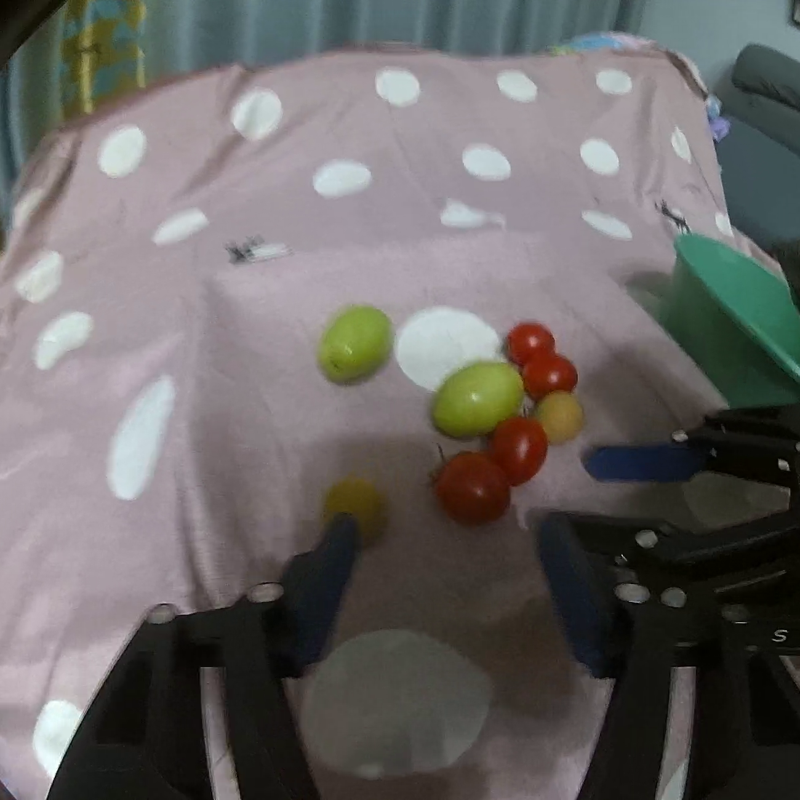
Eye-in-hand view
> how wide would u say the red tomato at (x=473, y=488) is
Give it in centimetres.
around 2.8 centimetres
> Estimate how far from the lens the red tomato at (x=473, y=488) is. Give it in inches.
around 5.9 inches
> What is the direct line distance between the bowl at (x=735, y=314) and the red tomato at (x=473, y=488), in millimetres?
around 173 millimetres
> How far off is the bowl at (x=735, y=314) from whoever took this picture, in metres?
around 0.161 metres
